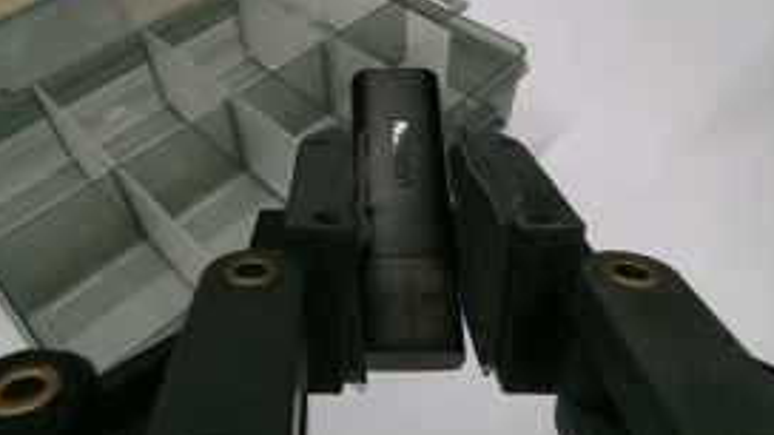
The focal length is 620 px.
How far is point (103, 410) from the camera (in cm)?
6.3
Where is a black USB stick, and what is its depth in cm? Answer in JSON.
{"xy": [408, 265], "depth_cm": 9.5}
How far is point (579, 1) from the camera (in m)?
0.332
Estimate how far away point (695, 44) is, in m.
0.304
